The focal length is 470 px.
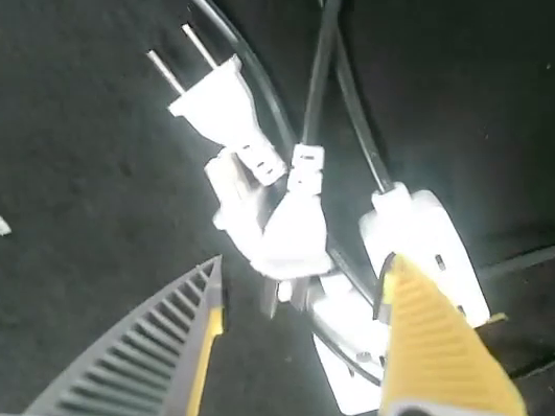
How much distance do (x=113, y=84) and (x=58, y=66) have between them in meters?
0.018

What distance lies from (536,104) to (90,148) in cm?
14.7

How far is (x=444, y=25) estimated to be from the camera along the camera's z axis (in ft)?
0.472

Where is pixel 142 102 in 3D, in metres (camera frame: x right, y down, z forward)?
(-0.045, -0.035, 0.158)

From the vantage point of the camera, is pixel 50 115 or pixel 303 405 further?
pixel 303 405

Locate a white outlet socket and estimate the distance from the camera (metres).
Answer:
(423, 238), 0.153 metres

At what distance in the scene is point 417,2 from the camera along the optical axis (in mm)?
142

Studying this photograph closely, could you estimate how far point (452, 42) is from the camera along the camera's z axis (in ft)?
0.477

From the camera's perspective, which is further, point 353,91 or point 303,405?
point 303,405

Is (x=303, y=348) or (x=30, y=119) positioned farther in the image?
(x=303, y=348)

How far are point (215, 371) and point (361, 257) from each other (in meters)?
0.078

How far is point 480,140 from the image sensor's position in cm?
15.6

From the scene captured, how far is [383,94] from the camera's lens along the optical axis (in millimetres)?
152

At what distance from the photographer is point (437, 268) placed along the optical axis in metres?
0.156

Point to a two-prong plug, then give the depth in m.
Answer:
(214, 97), 0.146 m

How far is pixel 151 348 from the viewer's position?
9.5 cm

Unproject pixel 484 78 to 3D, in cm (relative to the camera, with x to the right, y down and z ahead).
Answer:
(6.4, -4.0, 14.9)

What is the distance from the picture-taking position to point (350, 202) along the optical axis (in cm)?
16.6

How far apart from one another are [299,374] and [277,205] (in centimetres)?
8.1
